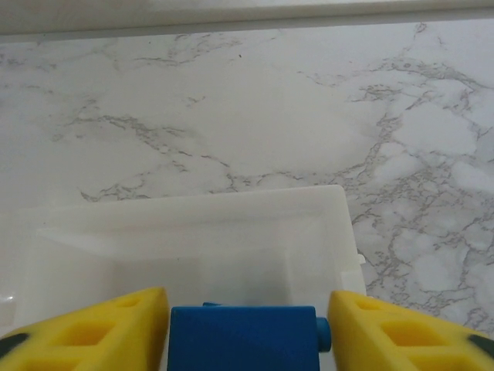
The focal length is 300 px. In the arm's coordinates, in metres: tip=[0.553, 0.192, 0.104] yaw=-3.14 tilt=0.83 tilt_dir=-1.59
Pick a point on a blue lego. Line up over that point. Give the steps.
Blue lego: pixel (243, 338)
Where the gripper would land: (248, 305)
Offset right in the picture ≈ -0.001 m
Offset up in the picture ≈ -0.008 m
Picture right, in the arm's axes = (cos(yaw), sin(yaw)) = (cos(-3.14), sin(-3.14)) = (-1.000, -0.002)
Picture up, in the arm's axes = (-sin(yaw), cos(yaw)) = (0.002, -1.000)
Move = offset right × picture right + offset up × picture up = -0.001 × (-1.000, -0.002) + (-0.008) × (0.002, -1.000) = (0.001, 0.008) m
Goal = tip + move = (0.553, 0.192) + (0.001, 0.008) = (0.554, 0.200) m
Distance to move = √(0.001² + 0.008²) = 0.008 m
Lined up to begin with (within 0.02 m)? 0.008 < 0.02, so yes
